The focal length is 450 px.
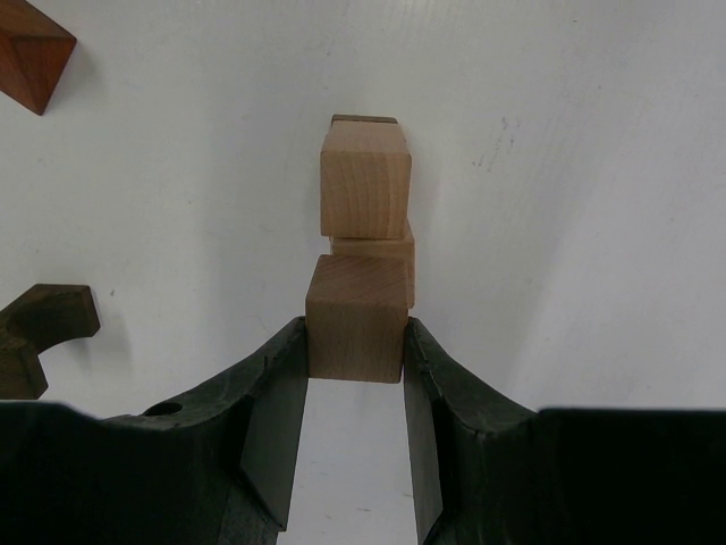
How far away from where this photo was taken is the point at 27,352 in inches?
7.84

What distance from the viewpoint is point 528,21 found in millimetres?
192

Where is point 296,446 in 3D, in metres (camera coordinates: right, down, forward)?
(-0.021, 0.050, 0.126)

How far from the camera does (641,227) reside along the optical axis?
240 millimetres

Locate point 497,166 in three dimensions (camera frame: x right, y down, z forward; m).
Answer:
(0.062, -0.052, 0.222)

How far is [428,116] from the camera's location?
0.210 metres

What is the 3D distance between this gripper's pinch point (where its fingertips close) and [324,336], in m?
0.014

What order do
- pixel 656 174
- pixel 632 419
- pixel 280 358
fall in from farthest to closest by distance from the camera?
1. pixel 656 174
2. pixel 280 358
3. pixel 632 419

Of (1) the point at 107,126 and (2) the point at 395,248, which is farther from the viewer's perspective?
(1) the point at 107,126

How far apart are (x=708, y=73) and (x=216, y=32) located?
0.732ft

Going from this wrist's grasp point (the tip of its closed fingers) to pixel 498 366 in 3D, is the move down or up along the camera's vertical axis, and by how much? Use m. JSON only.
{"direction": "down", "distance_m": 0.042}

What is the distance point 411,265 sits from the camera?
0.167 m

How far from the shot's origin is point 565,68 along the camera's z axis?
0.660 ft

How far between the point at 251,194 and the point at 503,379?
0.630 ft

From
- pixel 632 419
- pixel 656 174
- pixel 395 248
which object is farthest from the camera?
pixel 656 174

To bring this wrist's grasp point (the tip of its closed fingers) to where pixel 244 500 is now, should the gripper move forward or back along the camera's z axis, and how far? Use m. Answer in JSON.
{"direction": "back", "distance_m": 0.073}

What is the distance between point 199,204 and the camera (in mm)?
227

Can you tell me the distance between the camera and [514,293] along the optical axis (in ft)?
0.843

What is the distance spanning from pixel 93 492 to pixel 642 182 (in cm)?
25.7

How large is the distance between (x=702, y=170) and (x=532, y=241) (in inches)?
3.57

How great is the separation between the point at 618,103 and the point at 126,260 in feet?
0.861

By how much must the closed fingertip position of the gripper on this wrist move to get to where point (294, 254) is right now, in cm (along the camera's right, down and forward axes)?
(-3.7, -2.7, 9.2)

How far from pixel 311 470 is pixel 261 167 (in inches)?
8.75

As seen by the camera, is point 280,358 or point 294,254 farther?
point 294,254

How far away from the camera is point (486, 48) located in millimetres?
196

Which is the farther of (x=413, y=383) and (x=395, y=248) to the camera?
(x=395, y=248)

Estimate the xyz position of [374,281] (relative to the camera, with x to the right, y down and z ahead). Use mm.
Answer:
(1, 3, 145)
